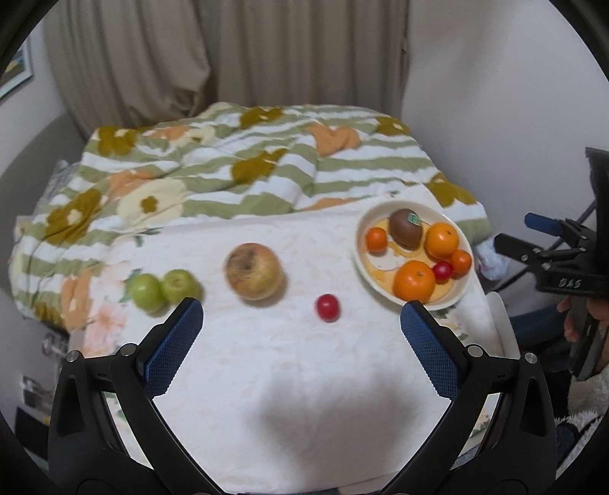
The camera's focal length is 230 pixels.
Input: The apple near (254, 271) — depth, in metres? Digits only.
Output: 0.266
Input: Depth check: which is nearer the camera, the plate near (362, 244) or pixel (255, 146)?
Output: plate near (362, 244)
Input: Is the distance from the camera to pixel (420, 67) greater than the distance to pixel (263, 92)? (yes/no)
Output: no
